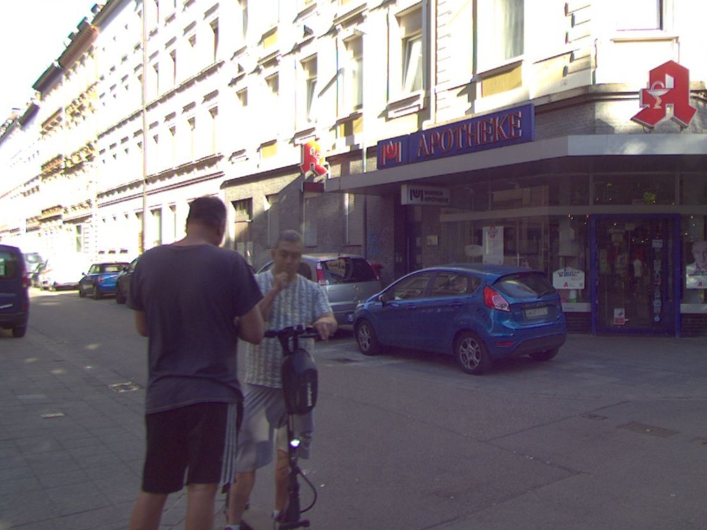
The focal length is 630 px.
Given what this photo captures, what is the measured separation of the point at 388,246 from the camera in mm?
16233

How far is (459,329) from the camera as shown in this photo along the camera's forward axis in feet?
29.2

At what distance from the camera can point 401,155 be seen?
43.5 feet

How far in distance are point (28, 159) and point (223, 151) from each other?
4476 centimetres

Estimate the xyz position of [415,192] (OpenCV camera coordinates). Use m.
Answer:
(1.34, -1.48, 13.30)

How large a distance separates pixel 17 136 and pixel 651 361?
71.3 m

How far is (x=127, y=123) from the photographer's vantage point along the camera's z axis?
35496mm

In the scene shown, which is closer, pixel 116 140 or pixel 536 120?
pixel 536 120

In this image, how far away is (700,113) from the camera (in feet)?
35.1

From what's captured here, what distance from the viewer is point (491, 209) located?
51.9ft

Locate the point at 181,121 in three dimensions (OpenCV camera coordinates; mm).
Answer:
(-7517, -6090, 28636)

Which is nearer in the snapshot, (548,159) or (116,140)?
(548,159)

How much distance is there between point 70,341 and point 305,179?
781cm

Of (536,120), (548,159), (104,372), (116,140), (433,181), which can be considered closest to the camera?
(104,372)

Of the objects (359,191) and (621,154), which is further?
(359,191)

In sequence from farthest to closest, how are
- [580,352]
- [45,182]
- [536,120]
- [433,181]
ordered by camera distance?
[45,182]
[433,181]
[536,120]
[580,352]

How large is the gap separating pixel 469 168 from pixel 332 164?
7.35m

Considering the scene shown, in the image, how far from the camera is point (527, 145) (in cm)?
1035

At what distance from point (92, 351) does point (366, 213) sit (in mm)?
7688

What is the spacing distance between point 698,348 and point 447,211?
237 inches

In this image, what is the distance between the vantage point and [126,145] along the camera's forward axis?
35.6 metres

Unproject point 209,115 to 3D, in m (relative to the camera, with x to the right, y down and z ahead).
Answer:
(-5.77, -5.85, 26.26)

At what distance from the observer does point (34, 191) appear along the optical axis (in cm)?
5932
